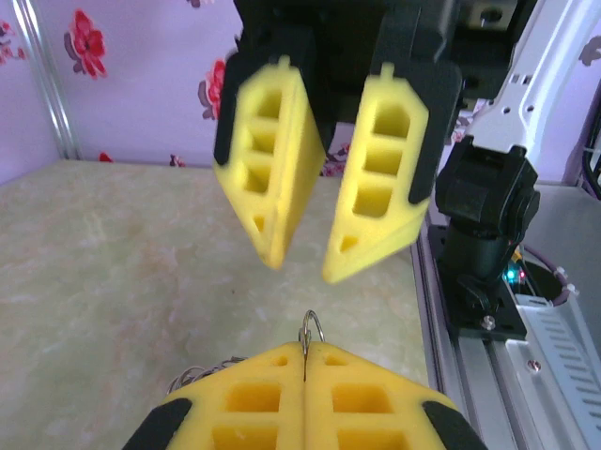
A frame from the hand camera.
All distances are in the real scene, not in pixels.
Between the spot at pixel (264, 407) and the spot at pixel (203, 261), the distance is 39.7 centimeters.
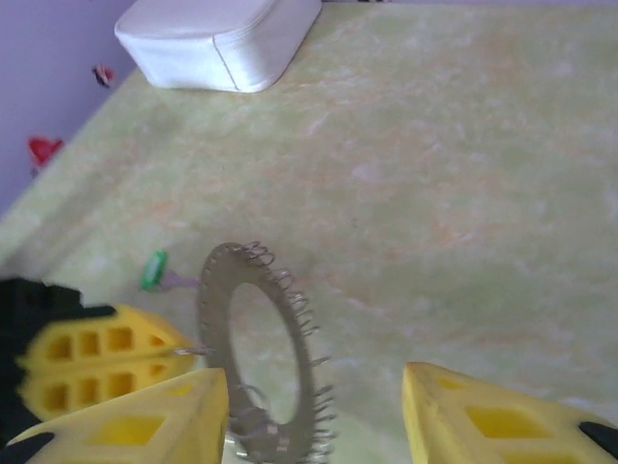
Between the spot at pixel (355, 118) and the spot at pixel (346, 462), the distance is 35.9 centimeters.
